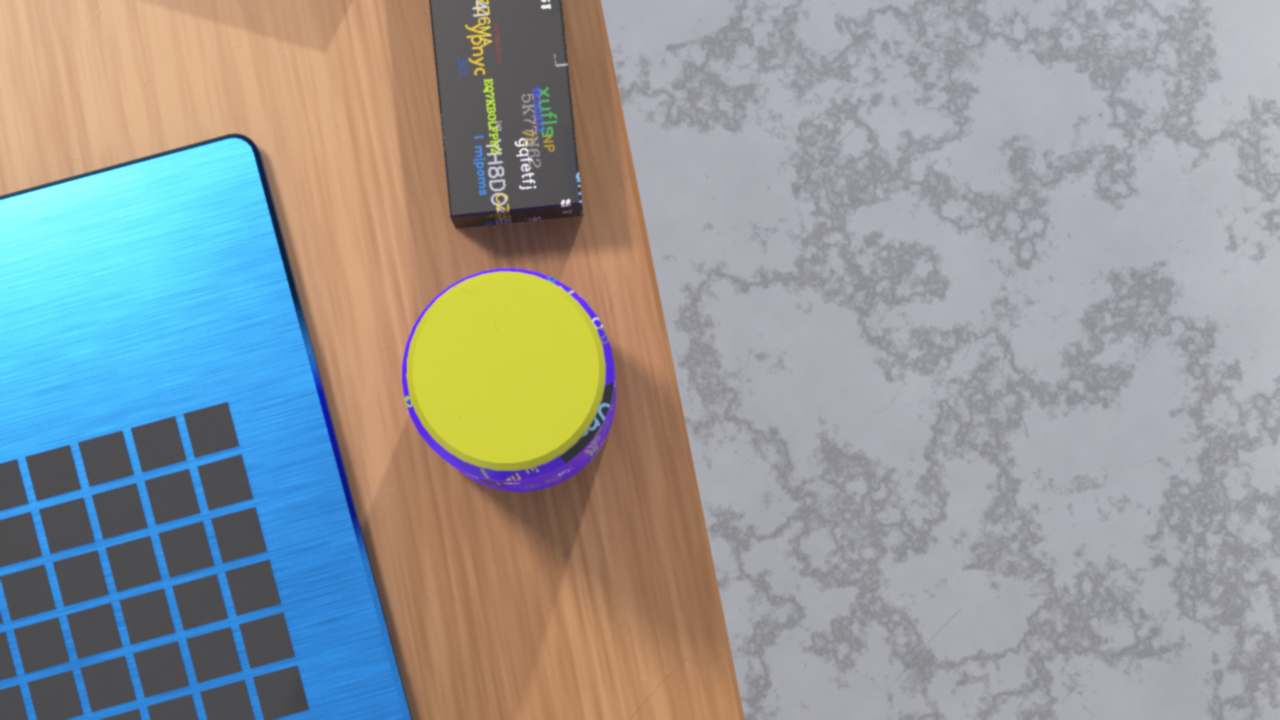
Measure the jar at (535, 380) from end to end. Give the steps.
Physical size ≈ 6.9 cm
Opposite edges: (402, 380), (615, 380)
Size in the image = 615 - 402 = 213 px
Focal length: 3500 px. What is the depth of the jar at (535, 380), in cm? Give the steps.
Depth = focal length * physical size / size in the image = 3500 * 6.9 / 213 = 113.4 cm
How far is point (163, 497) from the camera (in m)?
1.220
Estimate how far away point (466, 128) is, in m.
1.205
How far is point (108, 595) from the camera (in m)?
1.218
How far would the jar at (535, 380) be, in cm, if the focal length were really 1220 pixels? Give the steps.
Depth = focal length * physical size / size in the image = 1220 * 6.9 / 213 = 39.5 cm
